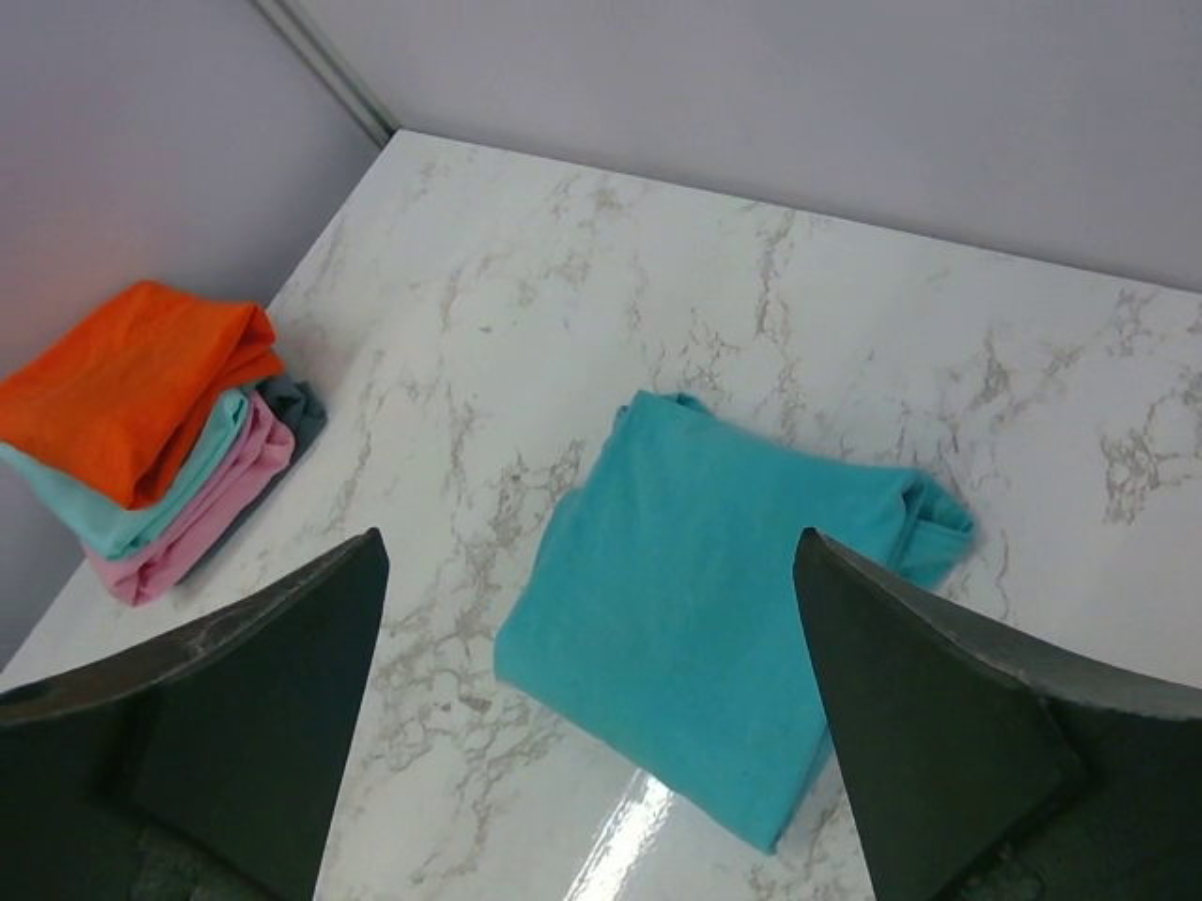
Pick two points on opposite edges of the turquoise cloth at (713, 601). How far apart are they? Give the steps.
Real size ≈ 18.8 cm
Edge pixels: (618, 749), (808, 456)
Size in pixels = sqrt((808 - 618)^2 + (749 - 456)^2) = 349 px
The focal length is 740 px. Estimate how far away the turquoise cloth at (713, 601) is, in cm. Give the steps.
Distance from the camera = focal length * real size / size in pixels = 740 * 18.8 / 349 = 39.9 cm
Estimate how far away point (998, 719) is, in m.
0.075
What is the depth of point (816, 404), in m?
0.454
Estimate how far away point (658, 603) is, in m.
0.408
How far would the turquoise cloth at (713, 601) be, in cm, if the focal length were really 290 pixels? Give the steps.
Distance from the camera = focal length * real size / size in pixels = 290 * 18.8 / 349 = 15.6 cm
